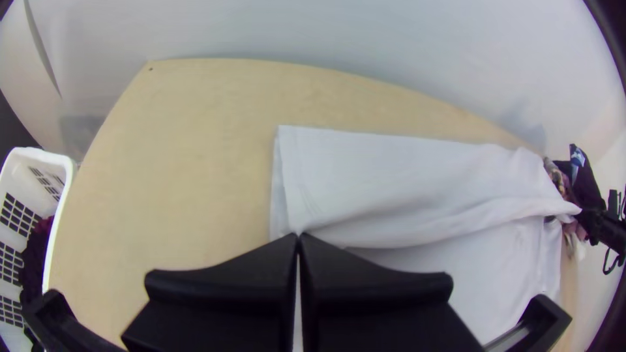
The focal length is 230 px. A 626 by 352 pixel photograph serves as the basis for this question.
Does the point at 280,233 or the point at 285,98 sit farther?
the point at 285,98

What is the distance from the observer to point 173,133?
236 millimetres

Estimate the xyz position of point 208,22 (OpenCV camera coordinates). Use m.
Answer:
(-0.138, -0.247, 0.269)

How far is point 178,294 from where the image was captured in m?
0.037

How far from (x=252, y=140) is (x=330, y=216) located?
0.118m

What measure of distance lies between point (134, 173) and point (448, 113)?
0.491 meters

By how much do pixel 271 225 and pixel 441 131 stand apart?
296 millimetres

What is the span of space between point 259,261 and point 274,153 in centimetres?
18.0

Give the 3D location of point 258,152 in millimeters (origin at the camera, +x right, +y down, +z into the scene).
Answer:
(-41, -29, 236)

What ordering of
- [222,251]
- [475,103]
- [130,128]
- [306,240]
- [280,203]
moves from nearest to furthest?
[306,240]
[222,251]
[280,203]
[130,128]
[475,103]

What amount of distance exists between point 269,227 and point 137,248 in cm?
13.3

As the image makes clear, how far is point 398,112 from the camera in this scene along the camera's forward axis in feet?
0.990

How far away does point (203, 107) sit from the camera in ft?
0.855

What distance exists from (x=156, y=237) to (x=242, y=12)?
32.0 cm

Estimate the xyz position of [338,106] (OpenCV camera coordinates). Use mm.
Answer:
(55, -99, 287)

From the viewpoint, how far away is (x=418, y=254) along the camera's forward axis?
200 millimetres

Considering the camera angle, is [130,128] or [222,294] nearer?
[222,294]

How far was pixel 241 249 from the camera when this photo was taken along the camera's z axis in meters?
0.186

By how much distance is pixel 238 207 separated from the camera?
0.205 meters

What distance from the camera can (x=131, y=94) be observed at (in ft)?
0.868

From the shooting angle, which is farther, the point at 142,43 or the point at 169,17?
the point at 142,43

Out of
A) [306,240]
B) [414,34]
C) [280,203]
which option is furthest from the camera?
[414,34]

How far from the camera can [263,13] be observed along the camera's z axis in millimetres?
264
